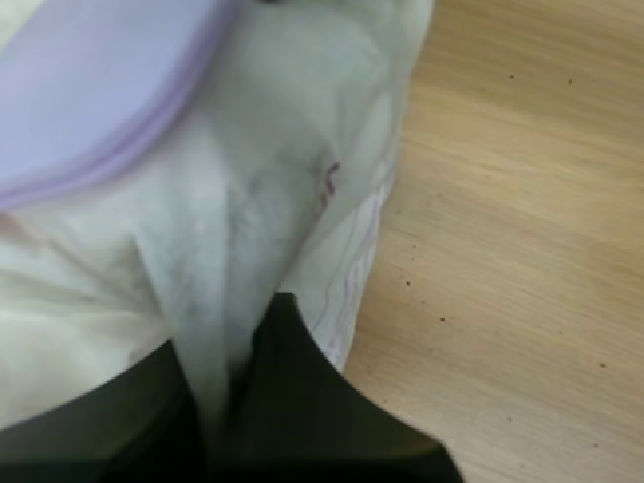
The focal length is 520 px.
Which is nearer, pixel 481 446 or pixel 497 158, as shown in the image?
pixel 481 446

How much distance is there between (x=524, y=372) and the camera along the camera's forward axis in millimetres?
163

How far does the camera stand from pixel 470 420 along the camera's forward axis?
0.156 meters

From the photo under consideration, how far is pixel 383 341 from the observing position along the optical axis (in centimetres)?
16.2

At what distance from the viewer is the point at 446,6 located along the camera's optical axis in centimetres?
21.9

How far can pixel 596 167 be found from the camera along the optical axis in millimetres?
195

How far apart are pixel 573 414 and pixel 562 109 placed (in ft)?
0.376

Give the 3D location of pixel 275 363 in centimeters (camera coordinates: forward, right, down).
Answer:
(9.0, -0.8, 2.1)

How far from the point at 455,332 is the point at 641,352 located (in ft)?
0.203

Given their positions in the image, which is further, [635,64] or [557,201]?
[635,64]

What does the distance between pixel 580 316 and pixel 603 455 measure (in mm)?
42

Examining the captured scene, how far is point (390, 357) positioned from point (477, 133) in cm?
9.2

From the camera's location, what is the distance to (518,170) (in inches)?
7.51

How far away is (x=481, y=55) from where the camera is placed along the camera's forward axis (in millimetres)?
209

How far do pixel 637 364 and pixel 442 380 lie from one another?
6.5cm

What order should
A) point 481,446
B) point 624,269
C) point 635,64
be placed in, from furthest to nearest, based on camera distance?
point 635,64
point 624,269
point 481,446

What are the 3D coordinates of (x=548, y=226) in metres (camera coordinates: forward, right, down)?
(0.183, 0.079, -0.005)

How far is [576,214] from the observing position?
18.6 centimetres

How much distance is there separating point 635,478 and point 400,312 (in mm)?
82

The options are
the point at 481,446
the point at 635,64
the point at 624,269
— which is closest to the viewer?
the point at 481,446

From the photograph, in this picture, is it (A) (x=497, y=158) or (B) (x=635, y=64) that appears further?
(B) (x=635, y=64)

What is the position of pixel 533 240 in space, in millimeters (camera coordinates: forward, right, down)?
(181, 73, -1)

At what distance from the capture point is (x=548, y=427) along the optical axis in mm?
158
